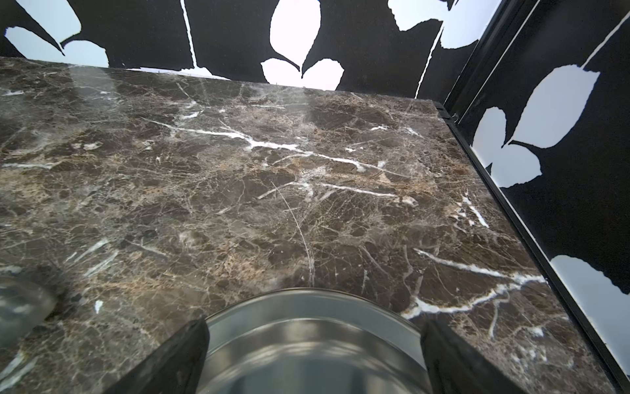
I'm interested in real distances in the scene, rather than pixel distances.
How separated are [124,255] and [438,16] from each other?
46.8cm

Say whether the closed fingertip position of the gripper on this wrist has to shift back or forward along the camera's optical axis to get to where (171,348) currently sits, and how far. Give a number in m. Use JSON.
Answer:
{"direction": "back", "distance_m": 0.020}

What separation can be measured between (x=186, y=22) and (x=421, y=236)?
0.412 m

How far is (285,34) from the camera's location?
0.332 m

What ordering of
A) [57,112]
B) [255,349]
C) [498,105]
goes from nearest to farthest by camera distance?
[255,349] → [57,112] → [498,105]

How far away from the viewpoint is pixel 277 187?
0.228 m

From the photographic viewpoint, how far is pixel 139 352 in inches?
5.38

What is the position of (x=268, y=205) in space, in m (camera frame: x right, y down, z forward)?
(-0.042, 0.002, 0.214)

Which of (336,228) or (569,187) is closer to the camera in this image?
(336,228)

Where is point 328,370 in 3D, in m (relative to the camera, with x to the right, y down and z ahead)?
(0.010, 0.096, 0.135)

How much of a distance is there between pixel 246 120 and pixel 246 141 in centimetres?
4.1

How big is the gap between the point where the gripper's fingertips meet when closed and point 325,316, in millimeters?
67

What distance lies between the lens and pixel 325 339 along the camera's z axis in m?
0.147

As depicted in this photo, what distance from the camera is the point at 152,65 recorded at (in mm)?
352

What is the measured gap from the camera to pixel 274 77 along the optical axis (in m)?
0.375

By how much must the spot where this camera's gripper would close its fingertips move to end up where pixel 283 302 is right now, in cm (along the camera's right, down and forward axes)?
(-2.2, 1.7, 6.6)

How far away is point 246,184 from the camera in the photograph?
0.227 meters

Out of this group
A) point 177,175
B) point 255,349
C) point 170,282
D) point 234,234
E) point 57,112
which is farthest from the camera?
point 57,112

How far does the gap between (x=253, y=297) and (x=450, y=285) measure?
0.160m

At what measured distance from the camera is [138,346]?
0.453 feet

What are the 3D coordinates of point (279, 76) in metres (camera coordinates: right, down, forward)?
(-0.056, -0.200, 0.375)

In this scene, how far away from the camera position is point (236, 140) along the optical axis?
26.6 cm

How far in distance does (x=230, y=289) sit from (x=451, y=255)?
0.193 m

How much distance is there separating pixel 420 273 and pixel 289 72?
34.5 centimetres

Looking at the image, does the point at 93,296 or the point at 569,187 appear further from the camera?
the point at 569,187

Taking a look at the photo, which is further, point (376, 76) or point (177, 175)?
point (376, 76)

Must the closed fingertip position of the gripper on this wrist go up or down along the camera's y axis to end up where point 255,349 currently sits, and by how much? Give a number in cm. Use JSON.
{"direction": "down", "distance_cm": 3.7}
